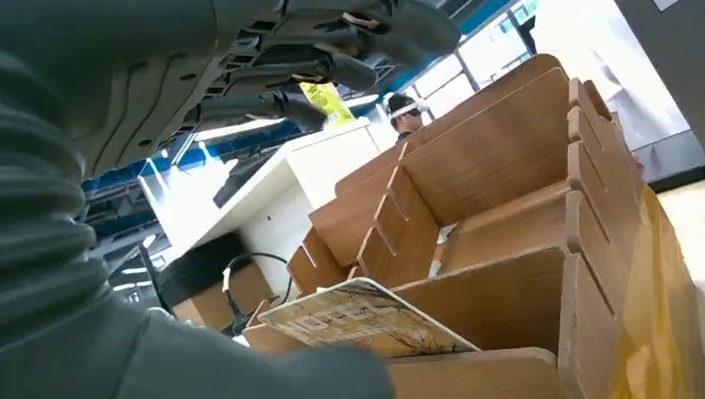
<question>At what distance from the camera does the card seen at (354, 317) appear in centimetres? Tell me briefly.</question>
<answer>Somewhere near 10 centimeters.</answer>
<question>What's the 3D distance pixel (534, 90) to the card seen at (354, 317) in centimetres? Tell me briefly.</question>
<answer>Looks like 14 centimeters.</answer>
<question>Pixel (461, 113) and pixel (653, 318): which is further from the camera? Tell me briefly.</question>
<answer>Pixel (461, 113) is deeper.</answer>
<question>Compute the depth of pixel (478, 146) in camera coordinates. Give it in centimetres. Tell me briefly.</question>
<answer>It's about 20 centimeters away.</answer>
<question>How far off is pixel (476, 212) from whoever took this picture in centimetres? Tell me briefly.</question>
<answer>Its depth is about 21 centimeters.</answer>
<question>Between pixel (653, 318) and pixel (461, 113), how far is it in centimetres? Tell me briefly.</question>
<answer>They're about 14 centimeters apart.</answer>
